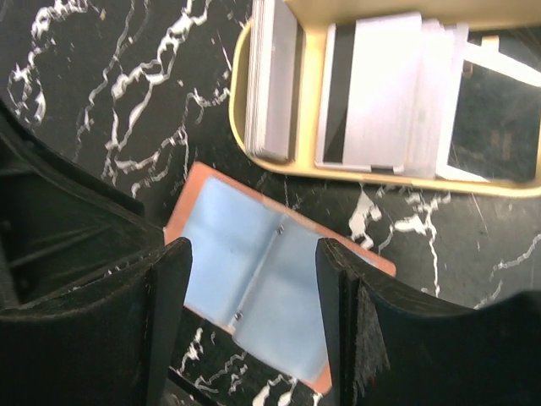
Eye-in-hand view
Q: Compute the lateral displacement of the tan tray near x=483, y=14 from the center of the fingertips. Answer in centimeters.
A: right by 12.5 centimetres
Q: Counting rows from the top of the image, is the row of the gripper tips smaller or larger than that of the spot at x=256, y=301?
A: smaller
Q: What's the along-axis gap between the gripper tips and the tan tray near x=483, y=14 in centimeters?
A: 10.9 centimetres
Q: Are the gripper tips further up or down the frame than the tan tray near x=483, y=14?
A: down
